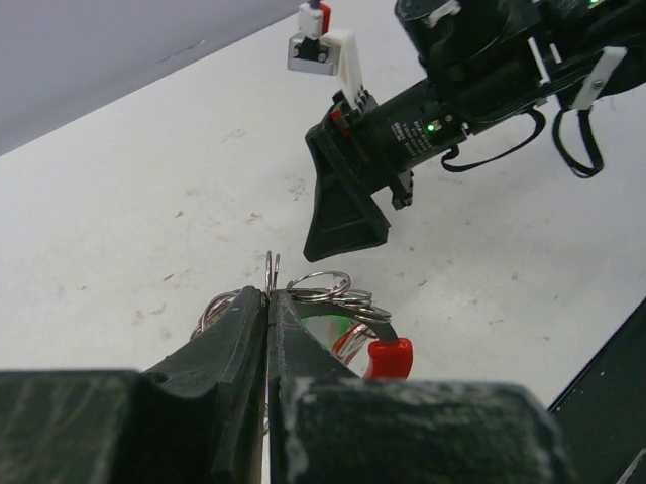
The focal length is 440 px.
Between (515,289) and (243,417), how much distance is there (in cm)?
44.0

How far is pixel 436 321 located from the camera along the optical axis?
1.463 ft

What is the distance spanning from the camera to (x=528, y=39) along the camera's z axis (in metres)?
0.280

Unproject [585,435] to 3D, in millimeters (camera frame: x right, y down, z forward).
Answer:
(220, 163, 384)

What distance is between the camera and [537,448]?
0.102 feet

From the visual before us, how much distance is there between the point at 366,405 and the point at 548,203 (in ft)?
1.868

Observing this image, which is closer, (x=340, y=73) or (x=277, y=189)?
(x=340, y=73)

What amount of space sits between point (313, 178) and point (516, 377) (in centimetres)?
31.8

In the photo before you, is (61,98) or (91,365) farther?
(61,98)

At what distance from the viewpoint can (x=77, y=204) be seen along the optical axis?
54.1cm

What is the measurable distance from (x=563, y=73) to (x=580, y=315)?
0.876 ft

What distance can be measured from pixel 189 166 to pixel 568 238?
18.39 inches

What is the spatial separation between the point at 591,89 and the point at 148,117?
57.1 cm

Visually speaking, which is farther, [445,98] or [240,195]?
[240,195]

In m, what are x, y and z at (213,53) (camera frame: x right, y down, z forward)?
(-0.190, -0.326, 0.742)

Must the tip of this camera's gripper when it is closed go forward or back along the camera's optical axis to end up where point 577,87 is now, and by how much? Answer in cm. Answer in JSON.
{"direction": "forward", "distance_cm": 13.3}

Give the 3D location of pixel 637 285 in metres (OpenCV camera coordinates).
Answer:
(0.317, 0.045, 0.470)

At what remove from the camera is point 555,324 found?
44.5 centimetres

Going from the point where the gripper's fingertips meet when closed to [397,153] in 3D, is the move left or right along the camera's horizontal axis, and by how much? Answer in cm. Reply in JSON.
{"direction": "right", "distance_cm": 7.4}

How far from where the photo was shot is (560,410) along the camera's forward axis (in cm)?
39.6

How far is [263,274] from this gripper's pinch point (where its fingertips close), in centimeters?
33.4

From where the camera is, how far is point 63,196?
54.9 centimetres

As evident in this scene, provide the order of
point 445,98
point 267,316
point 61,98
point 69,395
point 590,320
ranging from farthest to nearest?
1. point 61,98
2. point 590,320
3. point 445,98
4. point 267,316
5. point 69,395

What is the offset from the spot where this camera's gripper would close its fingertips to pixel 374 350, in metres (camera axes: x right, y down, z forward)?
(0.039, 0.023, 0.024)

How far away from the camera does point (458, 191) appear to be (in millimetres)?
549

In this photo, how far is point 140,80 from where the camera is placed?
2.304 ft

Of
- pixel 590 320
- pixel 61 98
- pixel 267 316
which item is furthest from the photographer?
pixel 61 98
